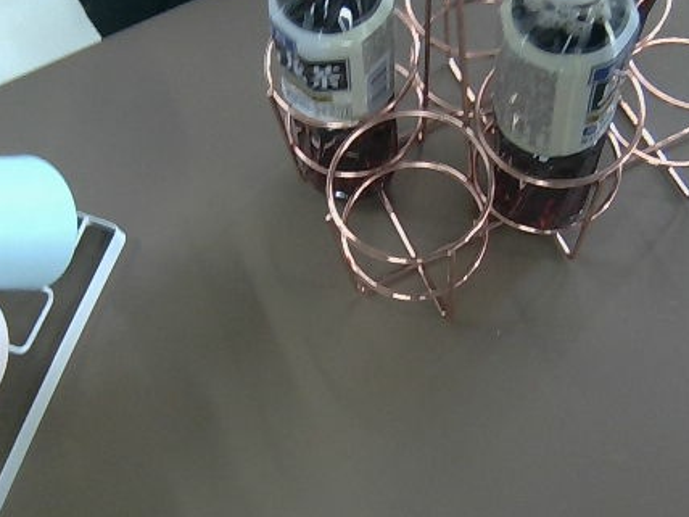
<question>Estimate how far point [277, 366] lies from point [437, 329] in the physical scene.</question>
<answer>10.5 cm.</answer>
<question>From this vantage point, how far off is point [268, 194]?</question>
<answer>52.5 cm.</answer>
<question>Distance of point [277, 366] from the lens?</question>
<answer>48.1 cm.</answer>
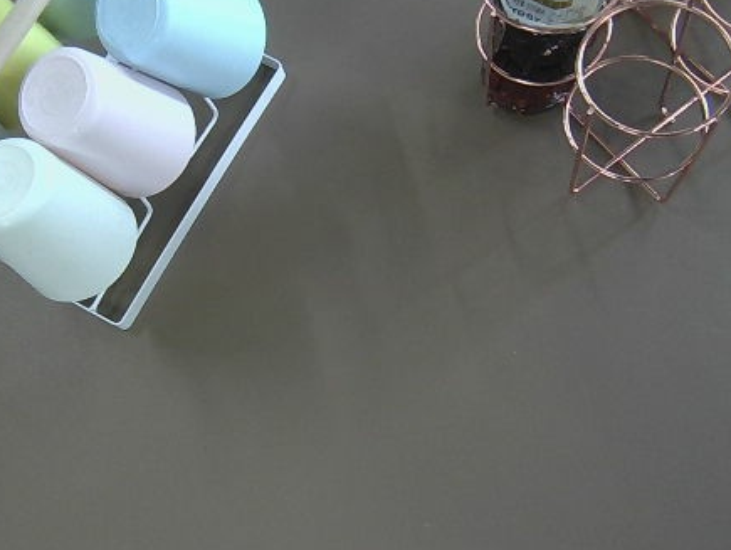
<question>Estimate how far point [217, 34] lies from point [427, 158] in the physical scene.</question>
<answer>17.3 cm.</answer>
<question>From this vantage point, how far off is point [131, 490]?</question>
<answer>52.1 cm.</answer>
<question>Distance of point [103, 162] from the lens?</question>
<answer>45.0 cm.</answer>
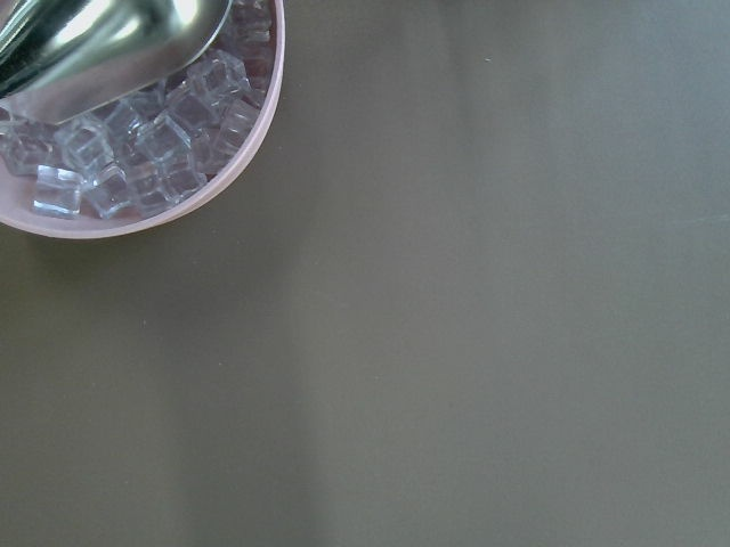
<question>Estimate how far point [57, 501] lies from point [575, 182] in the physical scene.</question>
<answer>41.0 cm.</answer>
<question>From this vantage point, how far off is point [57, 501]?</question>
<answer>35.6 cm.</answer>
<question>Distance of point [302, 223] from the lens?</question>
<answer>35.4 cm.</answer>
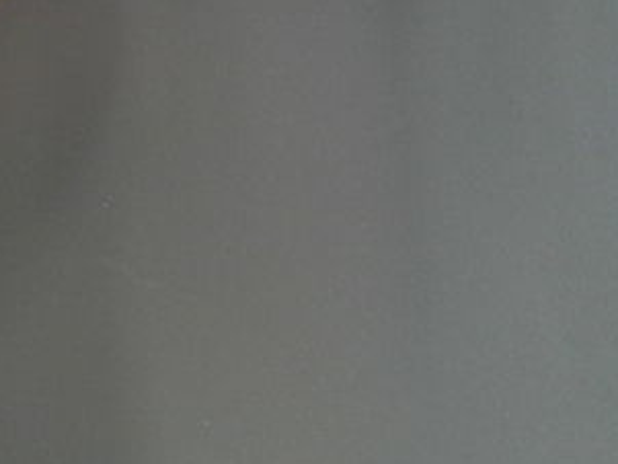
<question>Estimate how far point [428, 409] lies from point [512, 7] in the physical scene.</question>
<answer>14.8 cm.</answer>
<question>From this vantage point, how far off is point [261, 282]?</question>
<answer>34.2 cm.</answer>
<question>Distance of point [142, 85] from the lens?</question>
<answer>34.3 cm.</answer>
